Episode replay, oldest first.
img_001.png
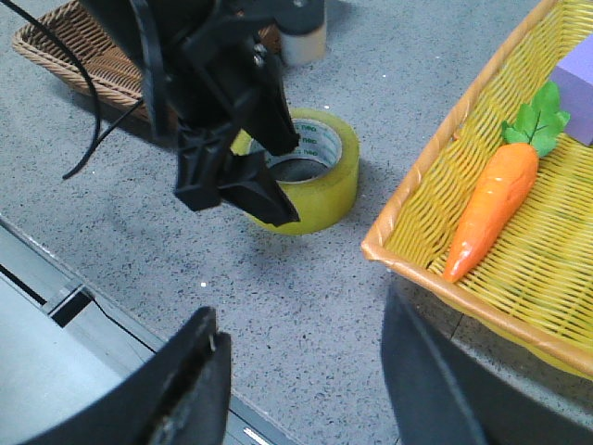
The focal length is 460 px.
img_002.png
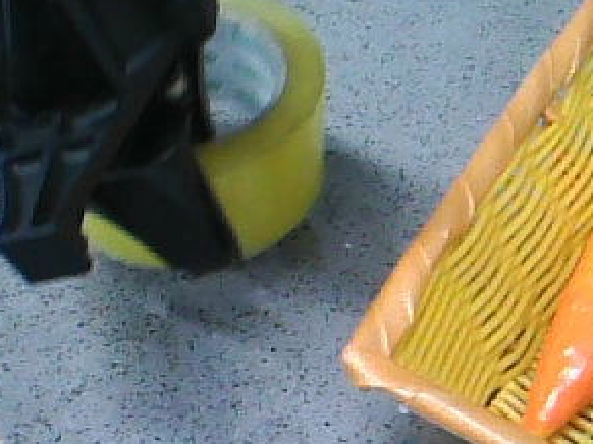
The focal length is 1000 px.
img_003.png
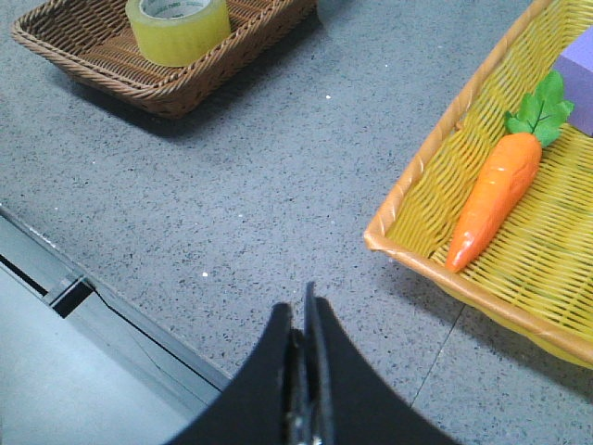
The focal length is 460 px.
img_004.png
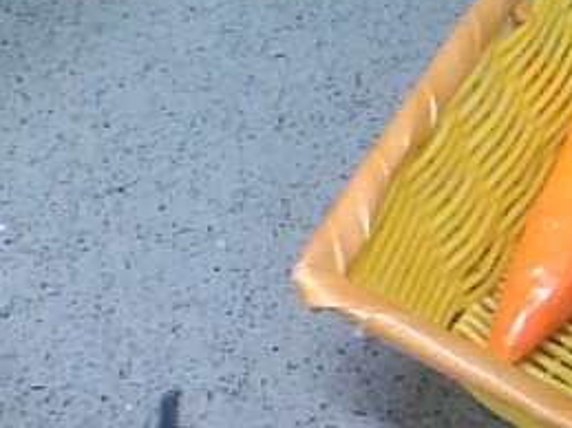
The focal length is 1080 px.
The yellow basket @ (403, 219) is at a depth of 32.5 cm.
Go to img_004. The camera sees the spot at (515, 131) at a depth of 37.3 cm.
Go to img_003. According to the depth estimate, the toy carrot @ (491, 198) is 34.2 cm from the camera.
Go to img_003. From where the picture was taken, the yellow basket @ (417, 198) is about 32.3 cm away.
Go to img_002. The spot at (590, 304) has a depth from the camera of 35.1 cm.
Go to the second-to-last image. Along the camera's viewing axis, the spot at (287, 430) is 6.8 cm out.
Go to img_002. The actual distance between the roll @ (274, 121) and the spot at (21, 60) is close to 10.9 cm.
